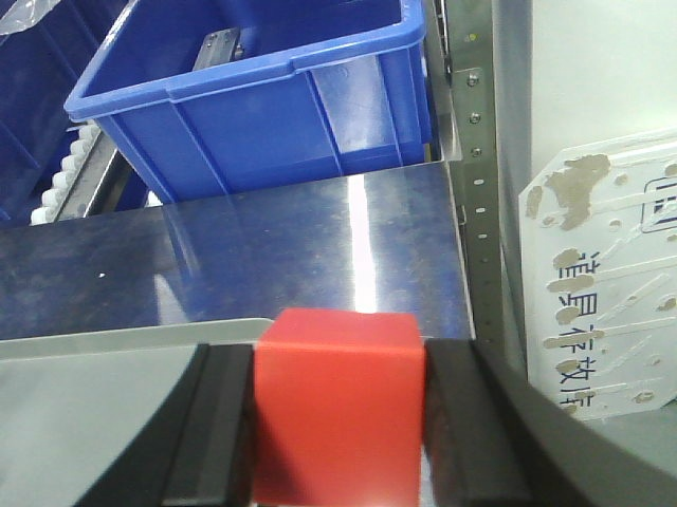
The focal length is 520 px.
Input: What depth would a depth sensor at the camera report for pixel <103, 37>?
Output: Roughly 100.6cm
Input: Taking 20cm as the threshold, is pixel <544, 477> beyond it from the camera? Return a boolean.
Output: False
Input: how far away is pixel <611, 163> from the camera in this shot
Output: Roughly 73.9cm
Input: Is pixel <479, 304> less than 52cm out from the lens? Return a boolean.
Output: False
